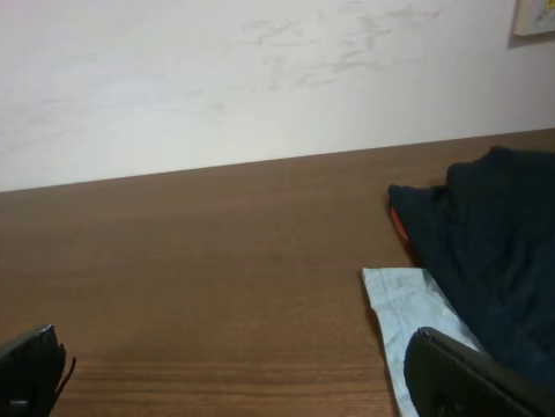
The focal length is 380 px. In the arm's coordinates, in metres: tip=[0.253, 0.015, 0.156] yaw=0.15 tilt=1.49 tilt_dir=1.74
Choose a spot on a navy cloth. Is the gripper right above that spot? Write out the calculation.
Navy cloth: pixel (507, 227)
Spot straight below the gripper: below the image
Offset right in the image ≈ 0.227 m
Offset up in the image ≈ 0.222 m
Image right, in the arm's axes = (cos(yaw), sin(yaw)) = (cos(0.15), sin(0.15)) = (0.989, 0.149)
Image up, in the arm's axes = (-sin(yaw), cos(yaw)) = (-0.149, 0.989)
Move = offset right * image right + offset up * image up = 0.227 * (0.989, 0.149) + 0.222 * (-0.149, 0.989) = (0.191, 0.253) m
Target = tip + move = (0.253, 0.015) + (0.191, 0.253) = (0.444, 0.268) m
Distance to move = sqrt(0.191^2 + 0.253^2) = 0.317 m
Lined up (within 0.02 m)? 0.317 >= 0.02, so no
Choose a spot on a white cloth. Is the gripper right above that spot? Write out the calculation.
White cloth: pixel (412, 306)
Spot straight below the gripper: below the image
Offset right in the image ≈ 0.119 m
Offset up in the image ≈ 0.160 m
Image right, in the arm's axes = (cos(yaw), sin(yaw)) = (cos(0.15), sin(0.15)) = (0.989, 0.149)
Image up, in the arm's axes = (-sin(yaw), cos(yaw)) = (-0.149, 0.989)
Move = offset right * image right + offset up * image up = 0.119 * (0.989, 0.149) + 0.160 * (-0.149, 0.989) = (0.094, 0.176) m
Target = tip + move = (0.253, 0.015) + (0.094, 0.176) = (0.347, 0.191) m
Distance to move = sqrt(0.094^2 + 0.176^2) = 0.200 m
Lined up (within 0.02 m)? 0.200 >= 0.02, so no
